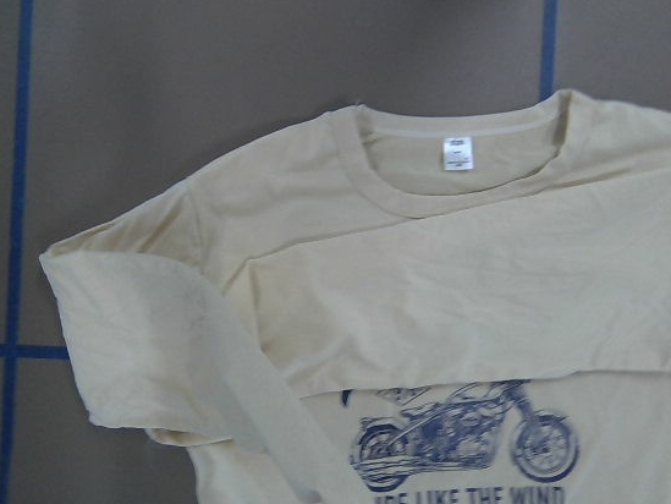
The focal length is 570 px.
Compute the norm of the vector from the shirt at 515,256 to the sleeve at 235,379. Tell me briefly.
About 285 mm, straight-line.
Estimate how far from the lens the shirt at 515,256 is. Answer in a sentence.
The camera is 431 mm from the shirt at 515,256.
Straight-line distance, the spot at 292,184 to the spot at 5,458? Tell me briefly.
Around 303 mm.
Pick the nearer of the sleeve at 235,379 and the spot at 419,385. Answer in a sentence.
Pretty sure it's the sleeve at 235,379.
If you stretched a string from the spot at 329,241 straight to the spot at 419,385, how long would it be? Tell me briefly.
128 mm or so.
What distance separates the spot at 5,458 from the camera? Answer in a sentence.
I'd say 421 mm.
